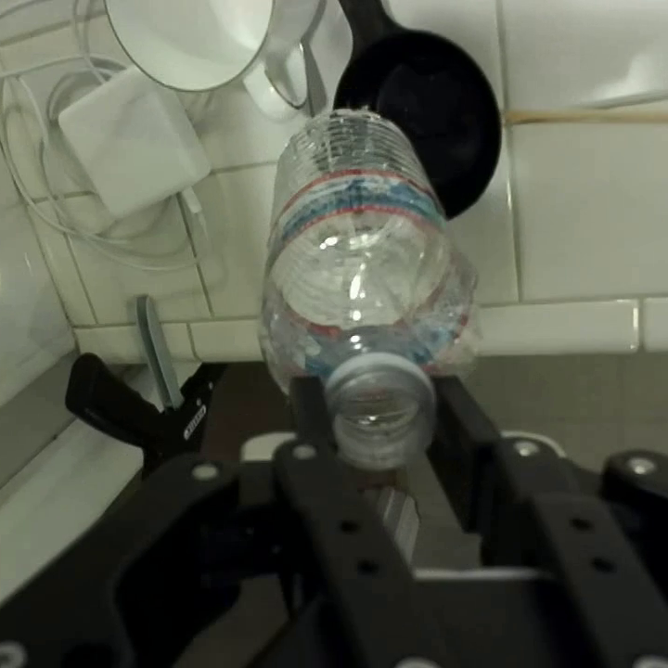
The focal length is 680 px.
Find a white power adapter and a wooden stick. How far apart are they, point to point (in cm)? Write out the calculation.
White power adapter: at (127, 128), depth ≈ 41.9 cm
Wooden stick: at (572, 114), depth ≈ 36.3 cm
Offset across the image ≈ 24.8 cm
Depth offset = 41.9 - 36.3 = 5.6 cm
Straight-line distance = √(offset across the image² + depth offset²) = √(24.8² + 5.6²) = 25.4 cm
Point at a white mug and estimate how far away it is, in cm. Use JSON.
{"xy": [201, 43], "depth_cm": 35.9}
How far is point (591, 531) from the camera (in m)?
0.096
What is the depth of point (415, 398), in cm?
16.2
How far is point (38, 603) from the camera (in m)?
0.089
